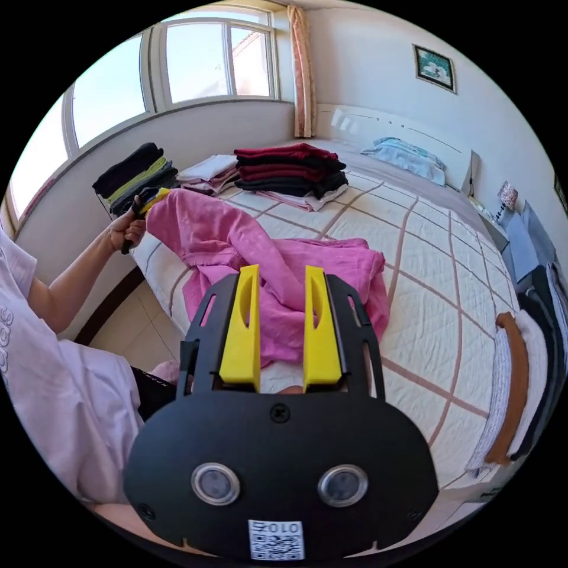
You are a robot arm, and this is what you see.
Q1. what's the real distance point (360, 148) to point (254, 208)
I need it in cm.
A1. 161.3 centimetres

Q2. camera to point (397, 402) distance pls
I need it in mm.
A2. 161 millimetres

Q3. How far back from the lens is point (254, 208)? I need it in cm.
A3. 43.4 centimetres

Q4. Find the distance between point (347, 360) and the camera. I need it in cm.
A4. 6.5 centimetres

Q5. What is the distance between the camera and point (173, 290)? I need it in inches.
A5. 11.7 inches

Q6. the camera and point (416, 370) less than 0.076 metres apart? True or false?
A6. false

